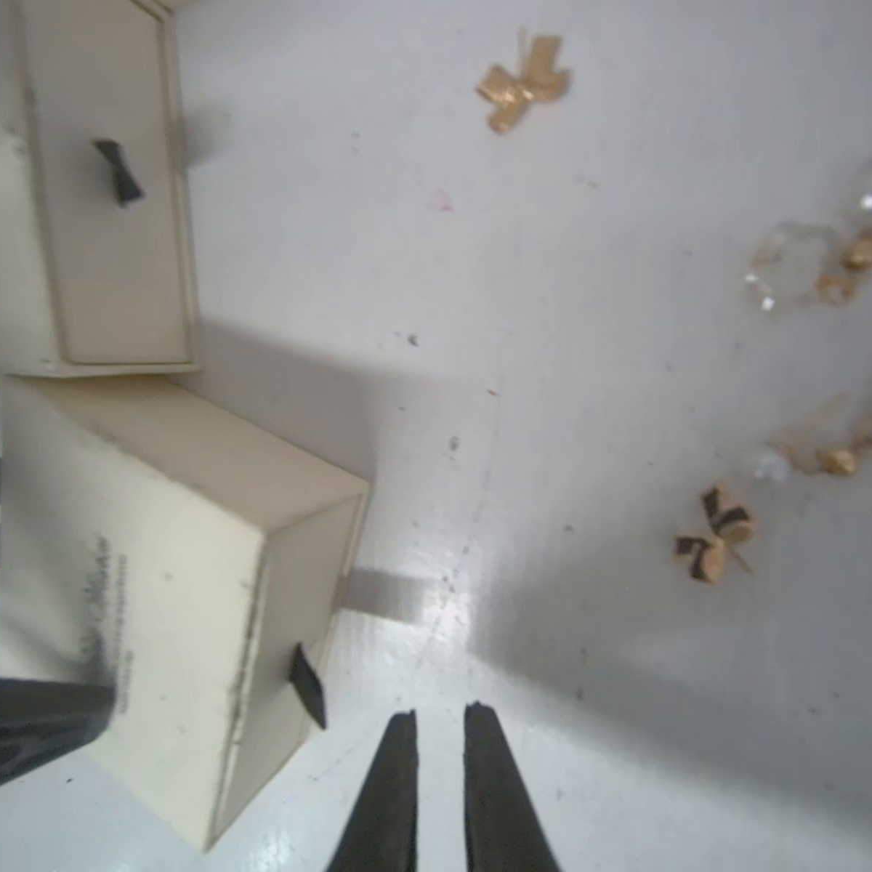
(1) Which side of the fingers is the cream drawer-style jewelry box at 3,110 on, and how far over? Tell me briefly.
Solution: Something like 8.2 cm to the left.
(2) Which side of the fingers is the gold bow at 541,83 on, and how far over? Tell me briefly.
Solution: Something like 2.2 cm to the right.
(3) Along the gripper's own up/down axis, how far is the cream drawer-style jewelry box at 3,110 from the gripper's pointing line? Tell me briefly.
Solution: Jog 10.0 cm up.
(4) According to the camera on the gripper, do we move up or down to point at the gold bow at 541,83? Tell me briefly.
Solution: Up from the camera's view.
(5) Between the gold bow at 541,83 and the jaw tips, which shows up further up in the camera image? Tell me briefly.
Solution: The gold bow at 541,83 is further up in the camera image.
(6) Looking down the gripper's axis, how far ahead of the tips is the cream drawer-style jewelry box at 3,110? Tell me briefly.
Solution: Estimated 5.1 cm.
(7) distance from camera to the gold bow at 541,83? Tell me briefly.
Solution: I'd say 8.8 cm.
